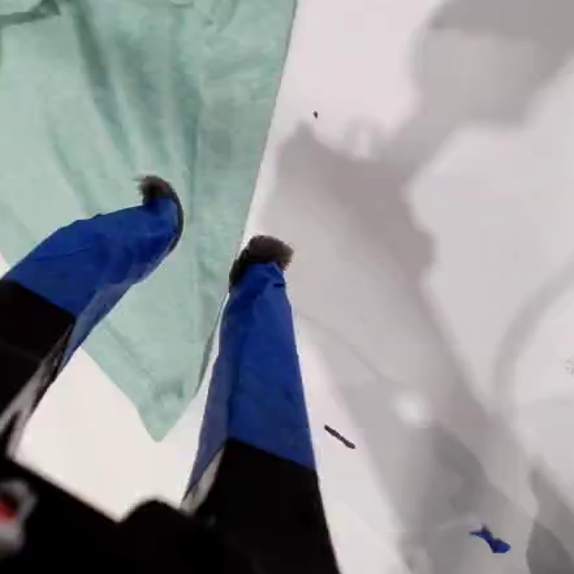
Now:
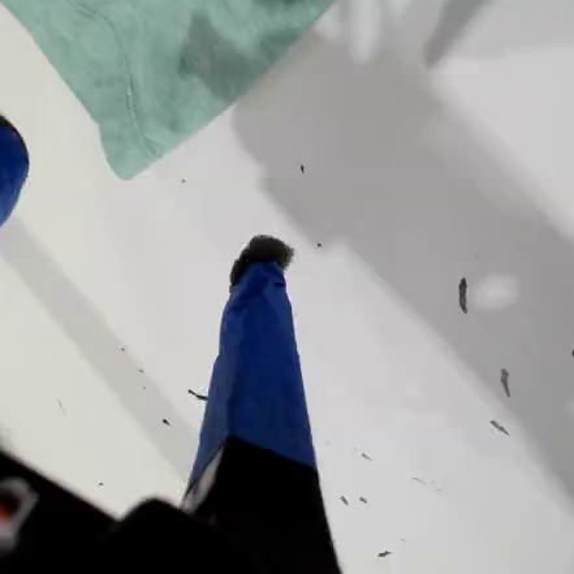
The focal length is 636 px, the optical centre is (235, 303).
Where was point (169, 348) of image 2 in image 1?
[94, 450]
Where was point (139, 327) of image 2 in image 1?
[72, 439]
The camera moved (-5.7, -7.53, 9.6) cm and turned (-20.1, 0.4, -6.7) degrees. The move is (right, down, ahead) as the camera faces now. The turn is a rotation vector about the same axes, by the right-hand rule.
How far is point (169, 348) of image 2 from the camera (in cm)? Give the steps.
Match in image 1: (94, 450)
Lens distortion: small
Corrected for the turn = (94, 450) rotated by (20.1, -0.4, 6.7) degrees = (88, 207)
Shift in y = 207 - 348 = -141 px
Pixels from centre = 207 - 303 = -96 px
Depth = (focal length * move down - pixels from centre * move ahead) / shift = (636 * (-7.53) - (-96) * 9.6) / (-141) = (-4789.08 - (-921.6)) / (-141) = -3867.48 / (-141) = 27.4 cm
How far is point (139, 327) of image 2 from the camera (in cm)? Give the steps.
Match in image 1: (72, 439)
Lens distortion: small
Corrected for the turn = (72, 439) rotated by (20.1, -0.4, 6.7) degrees = (67, 194)
Shift in y = 194 - 327 = -133 px
Pixels from centre = 194 - 303 = -109 px
Depth = (focal length * move down - pixels from centre * move ahead) / shift = (636 * (-7.53) - (-109) * 9.6) / (-133) = (-4789.08 - (-1046.4)) / (-133) = -3742.68 / (-133) = 28.1 cm
